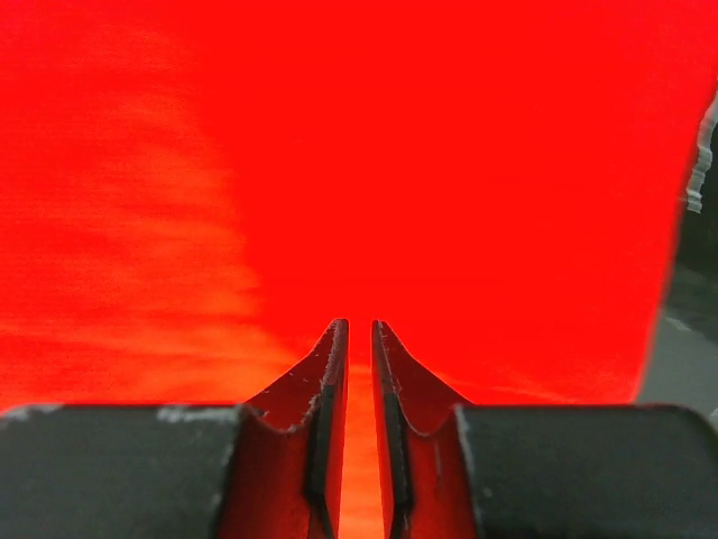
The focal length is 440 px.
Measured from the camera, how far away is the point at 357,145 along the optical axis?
0.482ft

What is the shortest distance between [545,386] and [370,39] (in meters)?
0.14

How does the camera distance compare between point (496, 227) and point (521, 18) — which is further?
point (496, 227)

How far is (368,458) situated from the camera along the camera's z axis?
192 mm

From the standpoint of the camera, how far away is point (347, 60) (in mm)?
138

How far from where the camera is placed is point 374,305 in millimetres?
169

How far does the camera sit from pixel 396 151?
14.7cm

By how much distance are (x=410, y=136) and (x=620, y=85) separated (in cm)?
6.7

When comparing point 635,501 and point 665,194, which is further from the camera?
point 665,194

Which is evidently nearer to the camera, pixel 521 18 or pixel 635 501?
pixel 635 501

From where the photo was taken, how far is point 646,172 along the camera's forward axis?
0.14 meters

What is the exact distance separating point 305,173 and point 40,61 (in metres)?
0.09

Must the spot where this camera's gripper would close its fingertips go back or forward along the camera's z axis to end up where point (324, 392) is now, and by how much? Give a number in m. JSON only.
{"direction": "back", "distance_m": 0.062}

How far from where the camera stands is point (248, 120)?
0.474 ft

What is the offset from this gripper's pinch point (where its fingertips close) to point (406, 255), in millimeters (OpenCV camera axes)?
(17, -26, 11)

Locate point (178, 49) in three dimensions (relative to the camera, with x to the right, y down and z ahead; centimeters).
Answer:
(-5.8, -7.1, 13.8)

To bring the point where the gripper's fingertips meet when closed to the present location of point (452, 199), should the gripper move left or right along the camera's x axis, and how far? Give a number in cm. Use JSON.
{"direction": "right", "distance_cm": 3.3}

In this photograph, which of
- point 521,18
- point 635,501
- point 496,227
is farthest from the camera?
point 496,227

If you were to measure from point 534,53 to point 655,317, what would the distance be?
104 millimetres

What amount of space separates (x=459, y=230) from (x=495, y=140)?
1.26 inches

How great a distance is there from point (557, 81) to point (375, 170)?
0.06 meters

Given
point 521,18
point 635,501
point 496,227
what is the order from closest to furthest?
1. point 635,501
2. point 521,18
3. point 496,227

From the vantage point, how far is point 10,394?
192 mm

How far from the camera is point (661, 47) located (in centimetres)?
13.2

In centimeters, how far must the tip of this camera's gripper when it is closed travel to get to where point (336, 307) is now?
2.4

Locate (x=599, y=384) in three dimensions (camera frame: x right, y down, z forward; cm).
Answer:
(9.4, 4.4, 17.3)

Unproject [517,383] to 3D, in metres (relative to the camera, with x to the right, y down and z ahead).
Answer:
(0.062, 0.044, 0.175)
